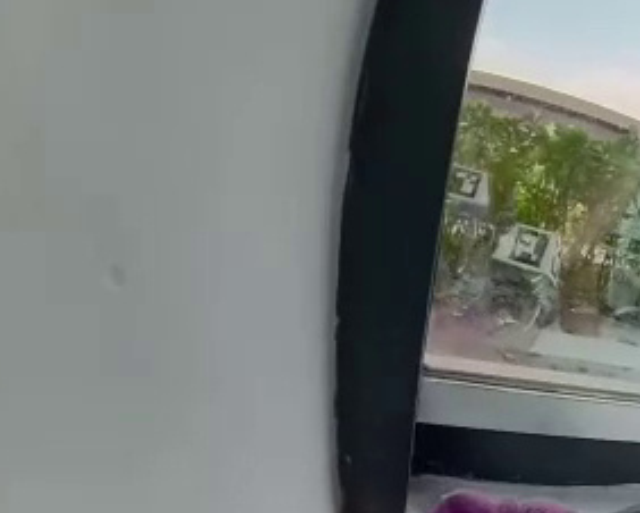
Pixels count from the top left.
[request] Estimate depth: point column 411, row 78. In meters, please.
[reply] 0.147 m or so.
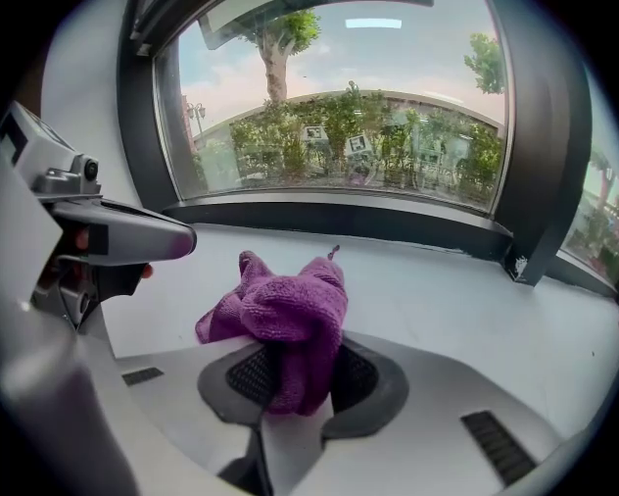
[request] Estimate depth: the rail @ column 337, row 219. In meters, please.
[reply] 0.223 m or so.
